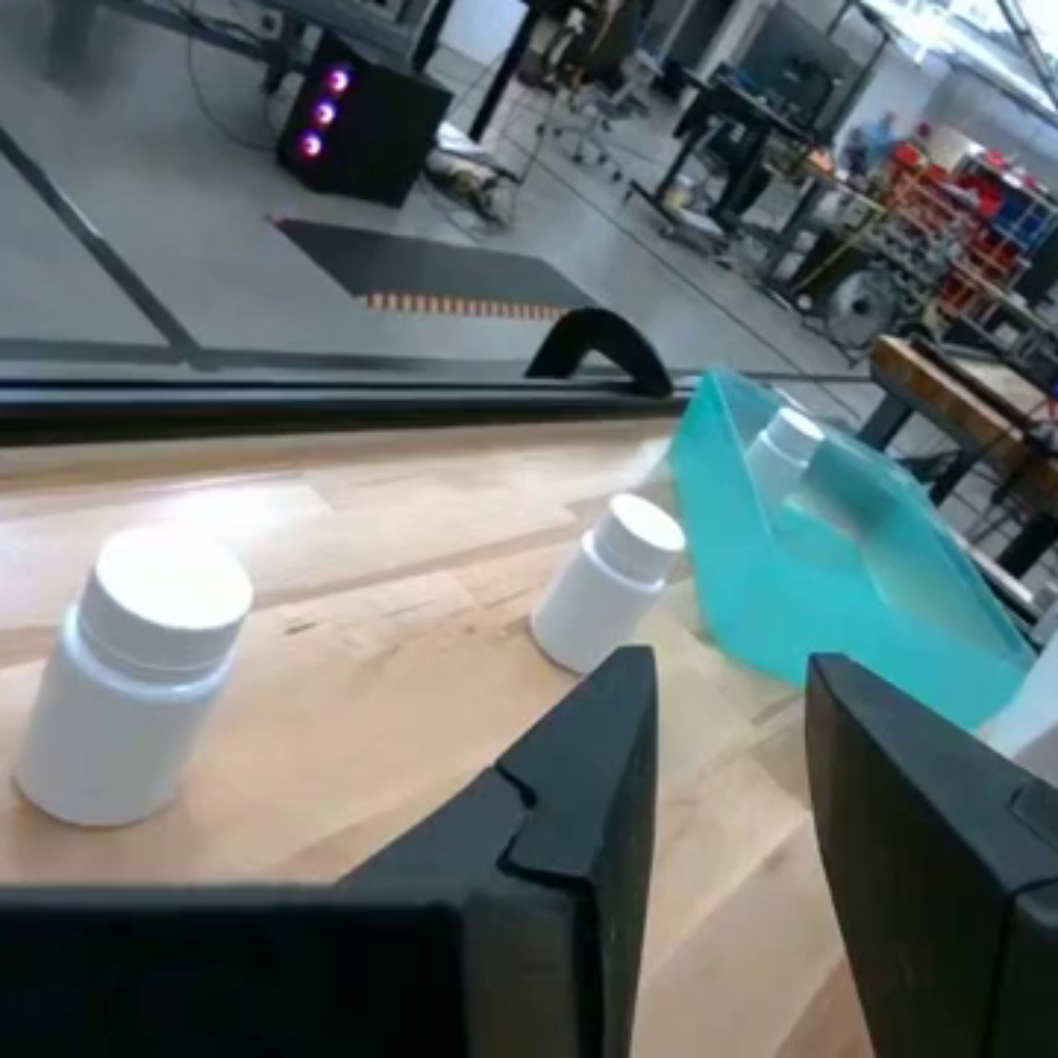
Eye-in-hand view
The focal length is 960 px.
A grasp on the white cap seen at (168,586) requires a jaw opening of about 3.4 cm.
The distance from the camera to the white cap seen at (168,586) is 22.3 cm.
